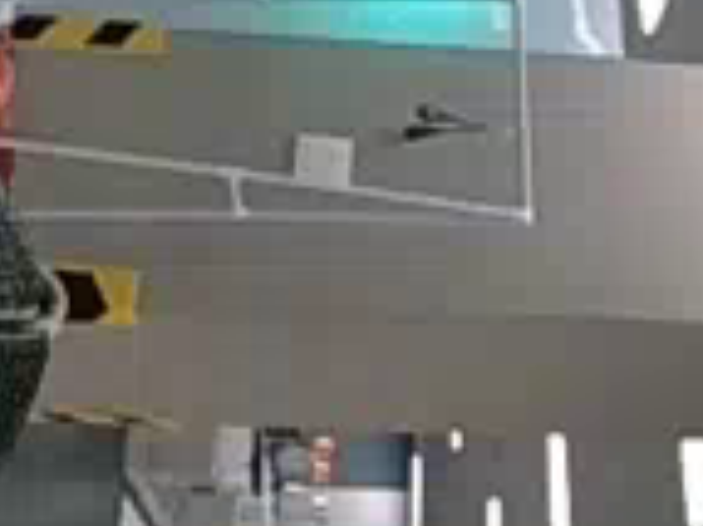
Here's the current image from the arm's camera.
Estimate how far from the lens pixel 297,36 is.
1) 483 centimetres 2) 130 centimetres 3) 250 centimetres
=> 3
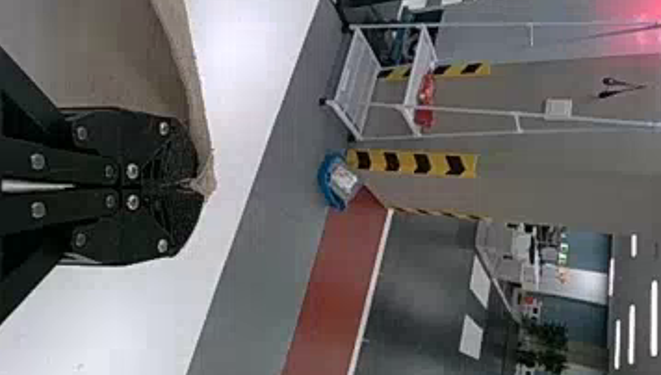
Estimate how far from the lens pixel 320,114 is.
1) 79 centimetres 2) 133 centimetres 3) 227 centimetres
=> 3
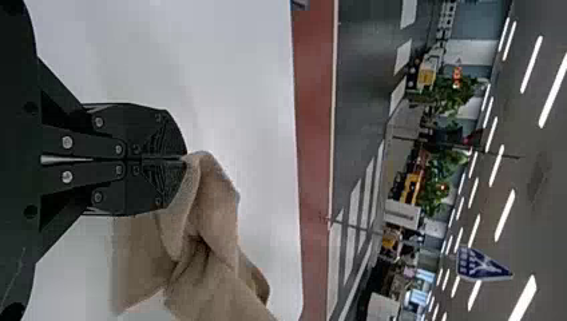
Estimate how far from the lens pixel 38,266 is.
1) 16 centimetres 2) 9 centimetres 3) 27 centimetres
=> 3
